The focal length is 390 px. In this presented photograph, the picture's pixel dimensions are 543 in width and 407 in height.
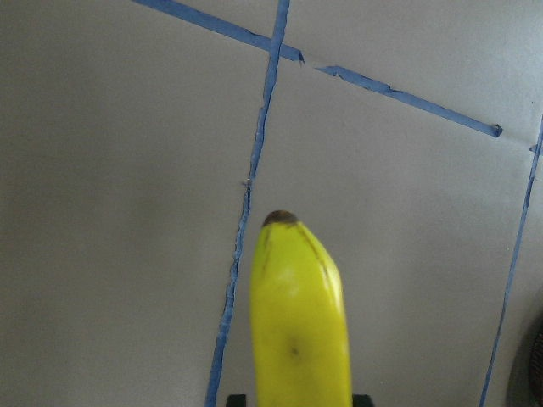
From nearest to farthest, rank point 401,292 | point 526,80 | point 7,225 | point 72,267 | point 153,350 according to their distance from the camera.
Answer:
point 7,225
point 72,267
point 153,350
point 401,292
point 526,80

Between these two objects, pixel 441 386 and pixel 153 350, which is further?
pixel 441 386

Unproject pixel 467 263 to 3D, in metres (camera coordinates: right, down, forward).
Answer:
(0.229, 0.068, 0.464)

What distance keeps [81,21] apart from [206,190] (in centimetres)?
13.5

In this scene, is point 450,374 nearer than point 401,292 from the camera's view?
No

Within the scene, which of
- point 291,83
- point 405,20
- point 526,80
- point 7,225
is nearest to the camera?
point 7,225

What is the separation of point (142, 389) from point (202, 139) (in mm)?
192

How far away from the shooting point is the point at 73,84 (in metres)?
0.246

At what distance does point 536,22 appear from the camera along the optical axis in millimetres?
467

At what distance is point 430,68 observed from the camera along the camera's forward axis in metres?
0.392

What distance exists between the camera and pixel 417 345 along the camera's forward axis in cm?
44.0

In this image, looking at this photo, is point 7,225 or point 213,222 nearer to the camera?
point 7,225

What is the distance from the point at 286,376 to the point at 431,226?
34.1cm

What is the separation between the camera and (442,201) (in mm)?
428

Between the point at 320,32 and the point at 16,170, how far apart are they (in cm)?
24.6

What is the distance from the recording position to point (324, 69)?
33.3cm

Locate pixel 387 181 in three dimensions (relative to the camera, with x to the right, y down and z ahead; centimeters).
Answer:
(11.3, -2.3, 38.5)

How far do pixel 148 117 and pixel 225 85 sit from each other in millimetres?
62

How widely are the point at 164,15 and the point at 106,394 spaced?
268 millimetres

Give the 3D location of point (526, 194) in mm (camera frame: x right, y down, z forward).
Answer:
(327, -14, 505)

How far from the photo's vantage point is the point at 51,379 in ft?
0.862

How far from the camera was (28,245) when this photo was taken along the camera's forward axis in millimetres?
246

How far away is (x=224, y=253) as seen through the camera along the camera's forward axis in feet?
1.022
